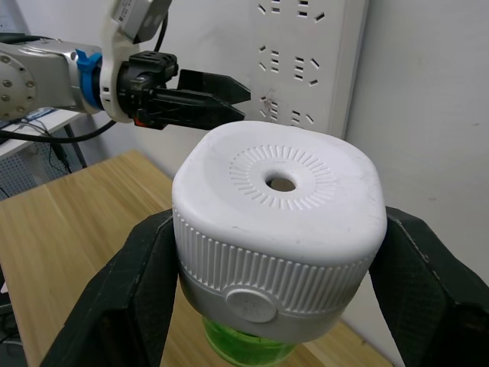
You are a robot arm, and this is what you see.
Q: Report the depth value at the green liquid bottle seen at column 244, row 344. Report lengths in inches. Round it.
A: 4 inches
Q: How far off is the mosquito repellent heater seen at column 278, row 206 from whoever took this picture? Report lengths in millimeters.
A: 73 millimeters
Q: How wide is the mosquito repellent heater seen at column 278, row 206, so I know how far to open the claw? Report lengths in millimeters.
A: 54 millimeters
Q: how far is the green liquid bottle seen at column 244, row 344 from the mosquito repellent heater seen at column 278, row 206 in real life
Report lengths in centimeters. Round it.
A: 5 centimeters
